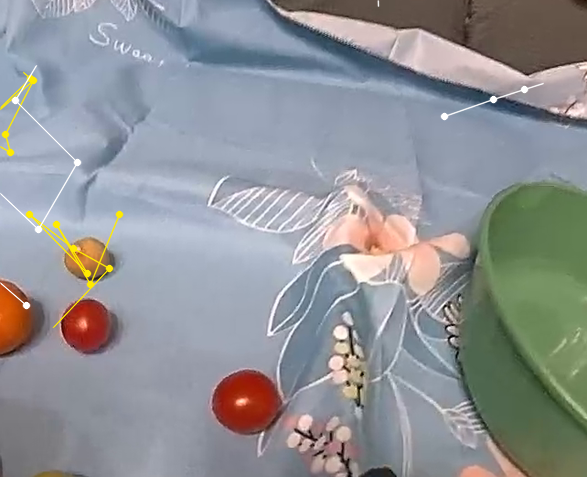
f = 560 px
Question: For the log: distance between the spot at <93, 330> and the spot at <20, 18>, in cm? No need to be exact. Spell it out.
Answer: forty-two centimetres

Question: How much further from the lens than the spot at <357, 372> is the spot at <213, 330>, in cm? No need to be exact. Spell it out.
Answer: five centimetres

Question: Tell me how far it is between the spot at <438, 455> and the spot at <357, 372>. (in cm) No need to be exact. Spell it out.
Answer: seven centimetres

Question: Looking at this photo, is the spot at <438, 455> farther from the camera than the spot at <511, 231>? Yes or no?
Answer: no

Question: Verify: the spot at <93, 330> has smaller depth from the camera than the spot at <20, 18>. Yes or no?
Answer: yes

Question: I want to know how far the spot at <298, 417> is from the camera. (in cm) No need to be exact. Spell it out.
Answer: twenty-seven centimetres

